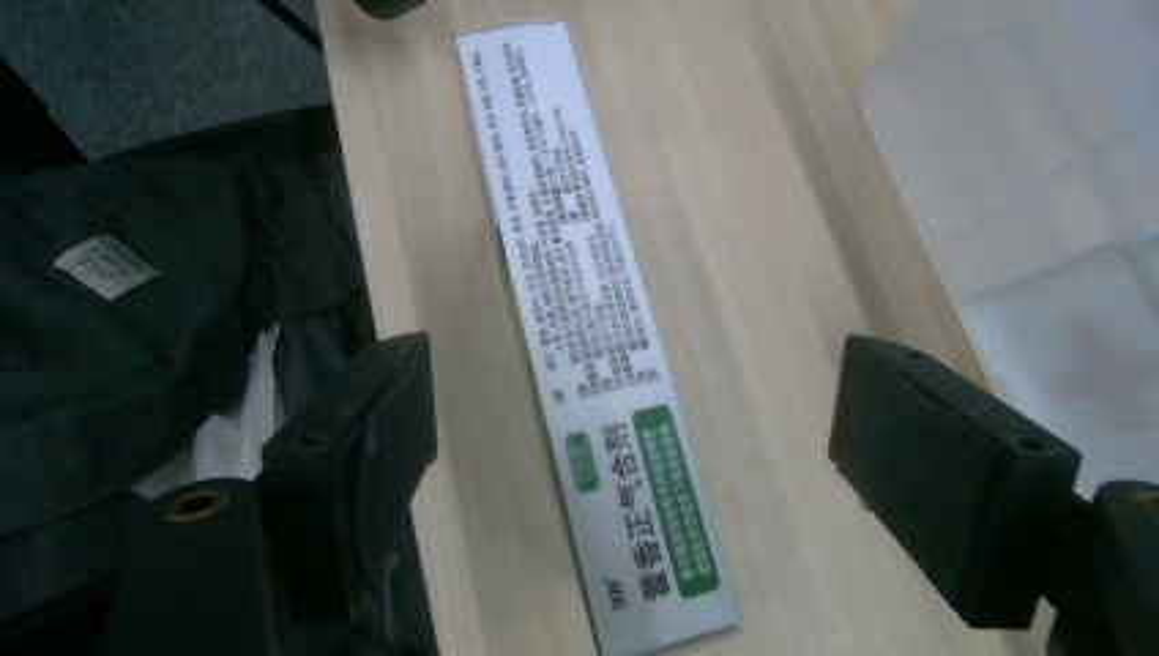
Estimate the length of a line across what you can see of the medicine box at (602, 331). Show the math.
Physical size ≈ 2.6 cm
Endpoints: (529, 352), (653, 317)
Apparent size = sqrt((653 - 529)^2 + (352 - 317)^2) = 129 px
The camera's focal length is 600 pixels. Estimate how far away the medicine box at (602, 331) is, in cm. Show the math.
Depth = focal length * physical size / apparent size = 600 * 2.6 / 129 = 12.1 cm
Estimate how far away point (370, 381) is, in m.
0.08
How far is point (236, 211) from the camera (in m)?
0.29
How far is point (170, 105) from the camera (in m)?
0.79
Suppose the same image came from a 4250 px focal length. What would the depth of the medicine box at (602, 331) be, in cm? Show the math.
Depth = focal length * physical size / apparent size = 4250 * 2.6 / 129 = 85.7 cm
